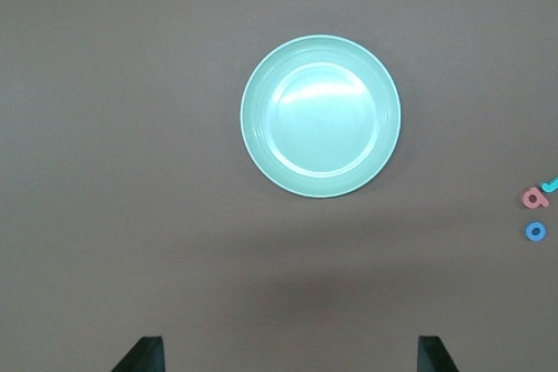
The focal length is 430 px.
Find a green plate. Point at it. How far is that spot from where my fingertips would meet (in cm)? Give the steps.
Where the fingertips would meet: at (292, 346), depth: about 16.4 cm
Green plate: at (320, 111), depth: about 54.6 cm
Ahead = object depth - fingertip depth = 54.6 - 16.4 = 38.2 cm
Right of the fingertips: about 1.1 cm
Down from the fingertips: about -15.4 cm
Straight-line distance = sqrt(ahead^2 + right^2 + down^2) = sqrt(38.2^2 + 1.1^2 + (-15.4)^2) = 41.2 cm
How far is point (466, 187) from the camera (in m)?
0.56
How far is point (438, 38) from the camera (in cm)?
53.5
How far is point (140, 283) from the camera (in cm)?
58.6
